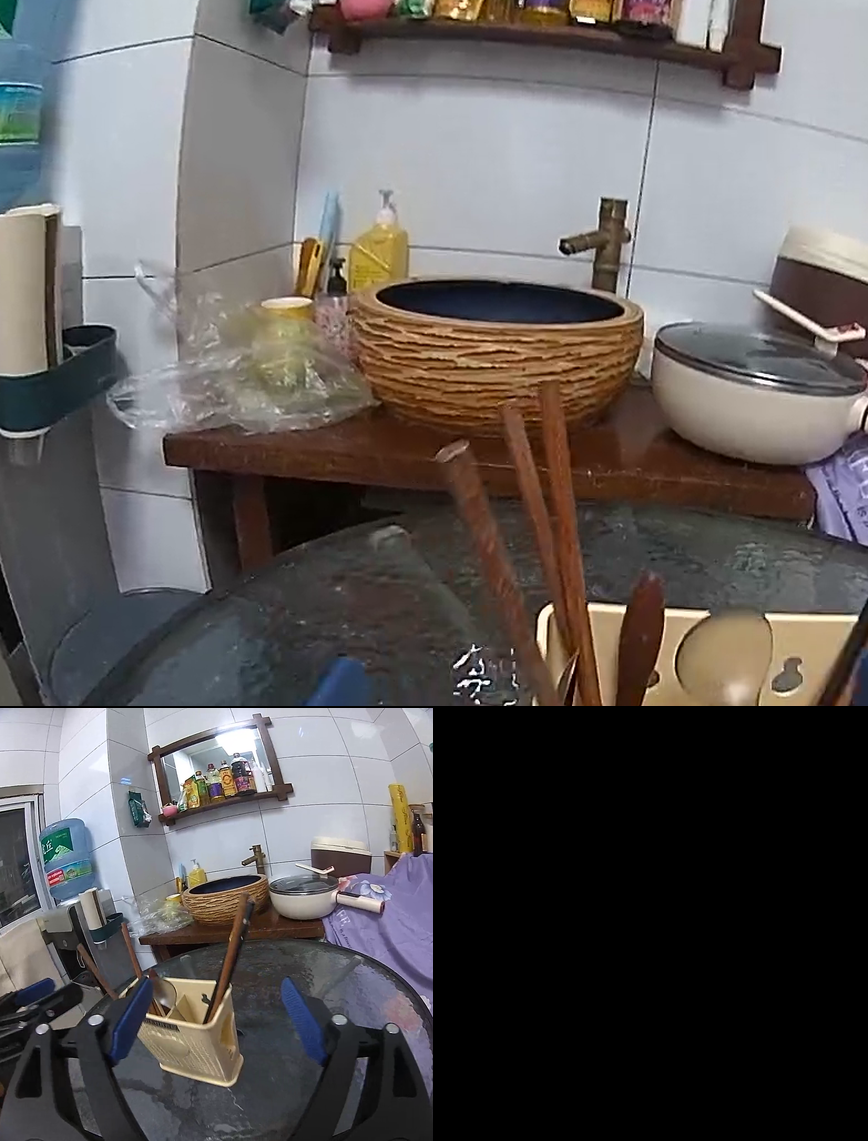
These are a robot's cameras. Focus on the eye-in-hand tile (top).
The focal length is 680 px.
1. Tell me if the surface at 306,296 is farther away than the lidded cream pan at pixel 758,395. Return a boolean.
true
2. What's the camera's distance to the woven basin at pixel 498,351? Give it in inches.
~29.0 inches
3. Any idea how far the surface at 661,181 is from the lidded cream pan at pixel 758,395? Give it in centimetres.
~51.2 centimetres
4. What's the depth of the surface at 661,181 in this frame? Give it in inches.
~42.2 inches
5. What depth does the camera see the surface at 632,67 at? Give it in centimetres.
~103.7 centimetres
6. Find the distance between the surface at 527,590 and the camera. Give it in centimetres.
~50.3 centimetres
